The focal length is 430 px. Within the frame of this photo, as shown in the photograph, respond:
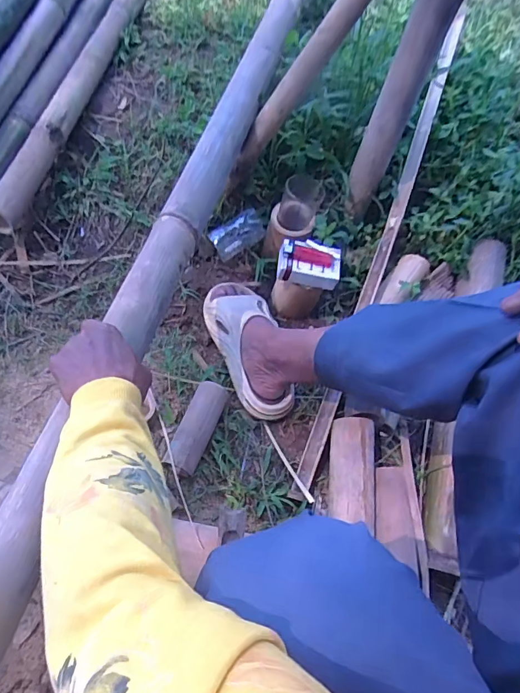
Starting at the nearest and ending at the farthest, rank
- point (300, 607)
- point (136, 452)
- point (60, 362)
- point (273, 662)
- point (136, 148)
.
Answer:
point (273, 662) → point (300, 607) → point (136, 452) → point (60, 362) → point (136, 148)

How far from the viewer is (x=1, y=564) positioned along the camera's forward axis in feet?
0.994

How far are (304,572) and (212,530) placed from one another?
0.379m

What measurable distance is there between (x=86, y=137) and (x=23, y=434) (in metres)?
0.636

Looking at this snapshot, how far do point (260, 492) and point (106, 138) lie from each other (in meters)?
0.778

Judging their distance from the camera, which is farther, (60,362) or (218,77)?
(218,77)

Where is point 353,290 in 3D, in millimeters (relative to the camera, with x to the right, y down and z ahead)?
(165, -91, 866)

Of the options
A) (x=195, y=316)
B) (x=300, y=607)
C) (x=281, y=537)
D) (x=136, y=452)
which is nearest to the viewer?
(x=300, y=607)

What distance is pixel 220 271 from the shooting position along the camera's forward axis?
868 millimetres

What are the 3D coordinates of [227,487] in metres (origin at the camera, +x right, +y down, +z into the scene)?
(-0.051, 0.219, 0.622)

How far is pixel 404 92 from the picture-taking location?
0.766 m

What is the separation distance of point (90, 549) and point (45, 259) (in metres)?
0.752

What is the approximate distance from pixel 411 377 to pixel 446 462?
26.5 centimetres

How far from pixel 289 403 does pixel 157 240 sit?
32.5cm

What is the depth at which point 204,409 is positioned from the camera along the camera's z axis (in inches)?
25.48

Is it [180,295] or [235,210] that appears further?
[235,210]

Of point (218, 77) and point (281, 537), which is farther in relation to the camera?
point (218, 77)

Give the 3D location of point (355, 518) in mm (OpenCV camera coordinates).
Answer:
(130, 246, 588)

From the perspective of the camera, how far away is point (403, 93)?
30.13 inches

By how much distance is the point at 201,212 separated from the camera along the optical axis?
60.8cm

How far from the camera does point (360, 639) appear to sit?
6.42 inches

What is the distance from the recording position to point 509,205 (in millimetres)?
870

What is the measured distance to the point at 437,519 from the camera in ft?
2.052
